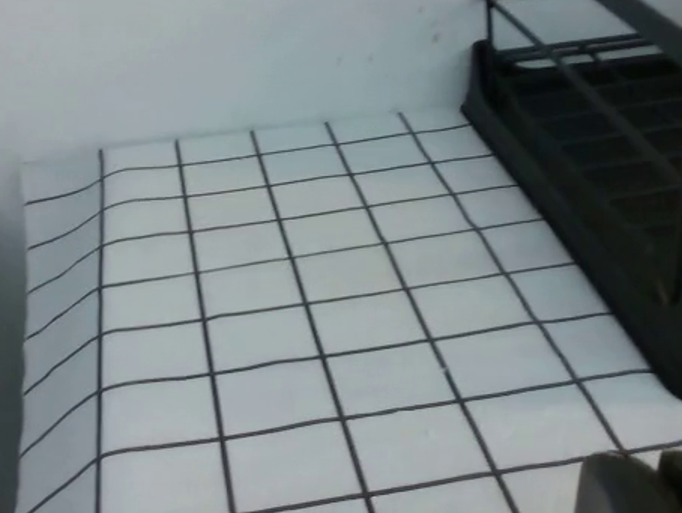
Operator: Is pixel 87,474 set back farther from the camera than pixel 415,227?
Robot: Nope.
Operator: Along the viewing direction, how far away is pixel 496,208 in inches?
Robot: I'd estimate 19 inches.
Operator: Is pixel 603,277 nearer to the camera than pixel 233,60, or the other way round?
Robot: pixel 603,277
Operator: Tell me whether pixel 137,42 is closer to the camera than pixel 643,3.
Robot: Nope.
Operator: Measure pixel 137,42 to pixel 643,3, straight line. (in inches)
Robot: Just about 12 inches.
